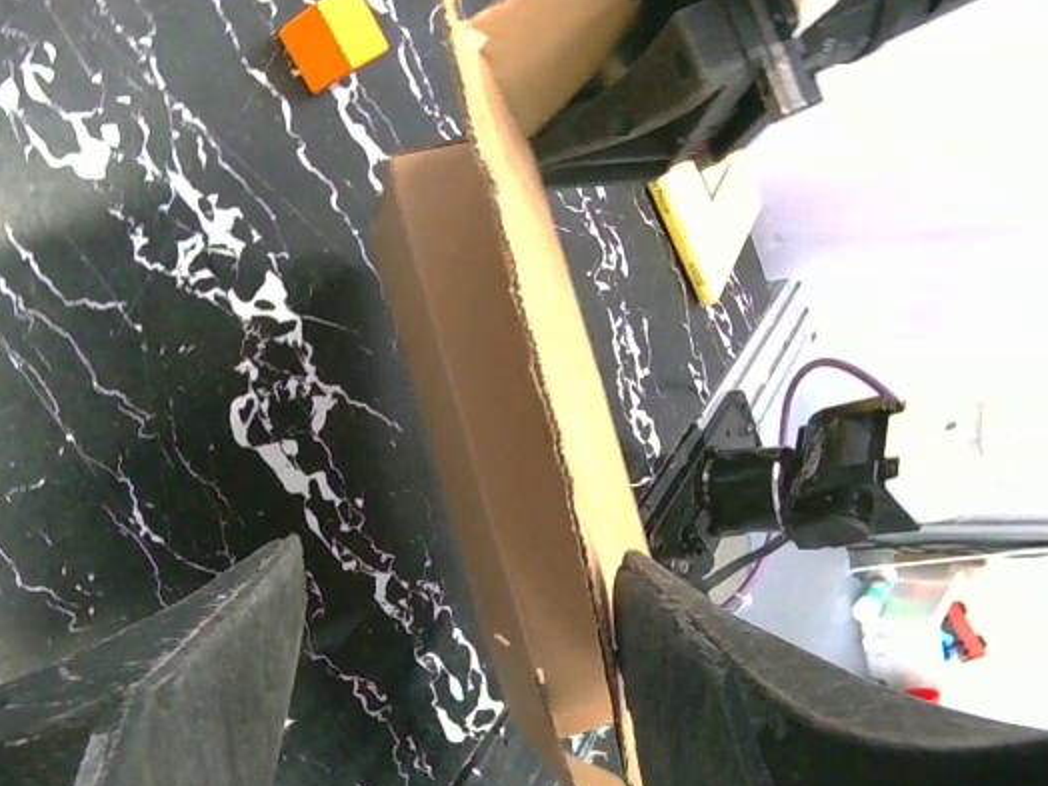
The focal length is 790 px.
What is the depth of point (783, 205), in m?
0.724
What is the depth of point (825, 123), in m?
0.662
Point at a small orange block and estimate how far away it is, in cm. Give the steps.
Pixel: (333, 39)
Endpoints: (293, 61), (373, 13)
Size in pixels = sqrt((373 - 293)^2 + (61 - 13)^2) = 93 px
Real size ≈ 4.0 cm
Distance = focal length * real size / size in pixels = 790 * 4.0 / 93 = 34.0 cm
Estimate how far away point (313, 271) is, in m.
0.343
